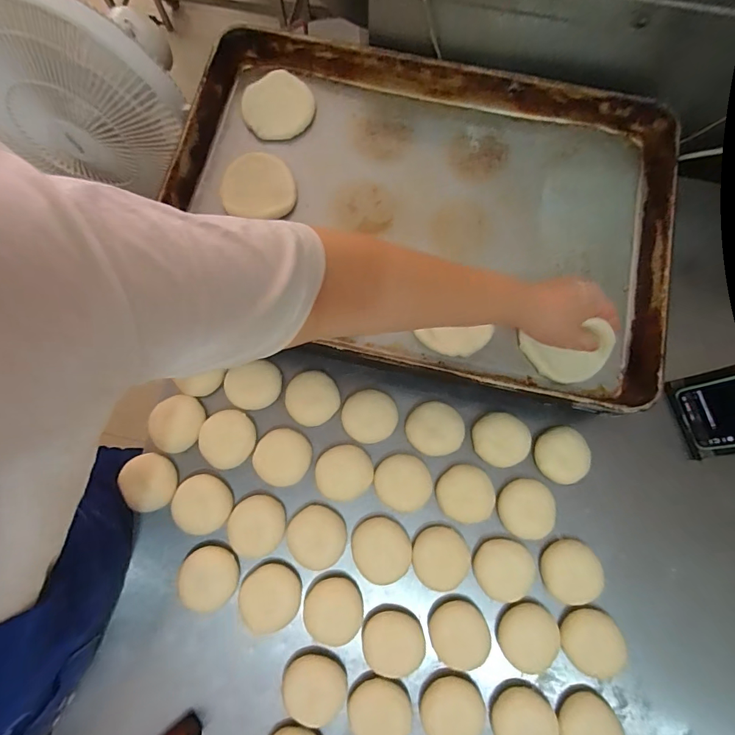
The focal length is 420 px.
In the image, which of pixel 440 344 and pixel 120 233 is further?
pixel 440 344

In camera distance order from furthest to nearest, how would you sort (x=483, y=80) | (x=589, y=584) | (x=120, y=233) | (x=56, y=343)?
(x=483, y=80) > (x=589, y=584) > (x=120, y=233) > (x=56, y=343)

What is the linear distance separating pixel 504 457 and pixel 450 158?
0.40 metres

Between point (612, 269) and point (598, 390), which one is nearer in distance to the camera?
point (598, 390)

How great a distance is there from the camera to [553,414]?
0.55 metres

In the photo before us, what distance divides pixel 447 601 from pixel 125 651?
0.37m

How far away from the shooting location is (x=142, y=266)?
7.64 inches

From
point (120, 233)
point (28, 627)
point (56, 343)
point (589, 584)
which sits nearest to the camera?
point (56, 343)

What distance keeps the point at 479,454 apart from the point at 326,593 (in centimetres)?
23.7

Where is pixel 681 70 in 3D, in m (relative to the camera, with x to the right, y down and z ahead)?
(0.415, -0.392, 0.551)

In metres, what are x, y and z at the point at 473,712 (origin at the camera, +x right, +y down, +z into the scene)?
(0.110, 0.358, 0.433)

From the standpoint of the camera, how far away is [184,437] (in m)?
0.50

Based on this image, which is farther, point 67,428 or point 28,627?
point 28,627

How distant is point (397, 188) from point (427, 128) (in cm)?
10.4

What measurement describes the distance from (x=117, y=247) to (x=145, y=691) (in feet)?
1.69

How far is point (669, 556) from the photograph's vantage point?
499mm

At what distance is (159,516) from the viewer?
496 millimetres

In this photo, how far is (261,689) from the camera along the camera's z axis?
0.46 metres

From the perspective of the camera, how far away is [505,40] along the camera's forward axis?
52.8 cm

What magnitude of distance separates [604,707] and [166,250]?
23.90 inches

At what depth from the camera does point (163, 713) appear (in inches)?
18.02

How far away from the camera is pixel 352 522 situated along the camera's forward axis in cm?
50.2

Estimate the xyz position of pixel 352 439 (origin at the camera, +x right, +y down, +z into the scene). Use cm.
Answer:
(-1.8, 8.8, 50.7)
